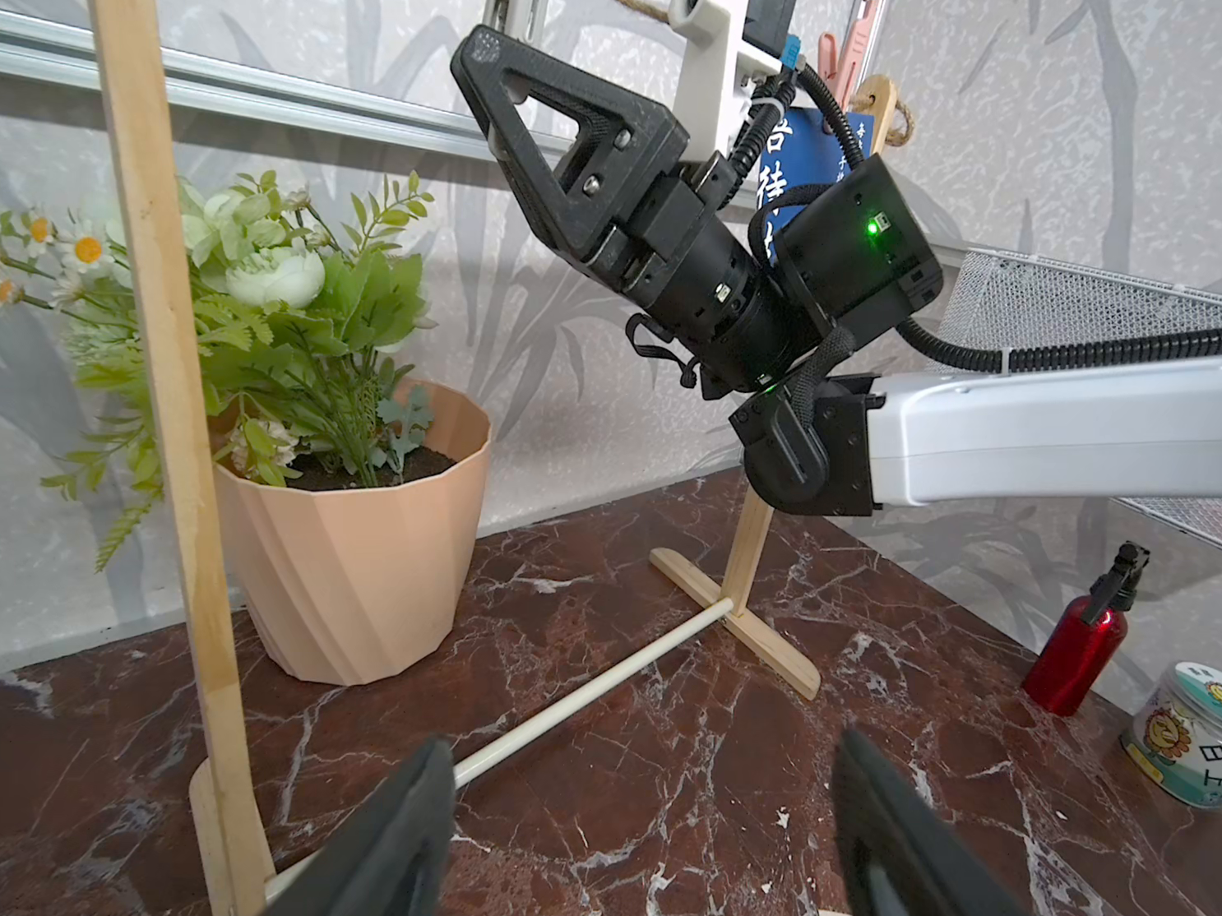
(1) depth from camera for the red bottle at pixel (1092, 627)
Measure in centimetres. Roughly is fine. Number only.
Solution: 52
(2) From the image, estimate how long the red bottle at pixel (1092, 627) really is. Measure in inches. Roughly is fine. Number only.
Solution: 7
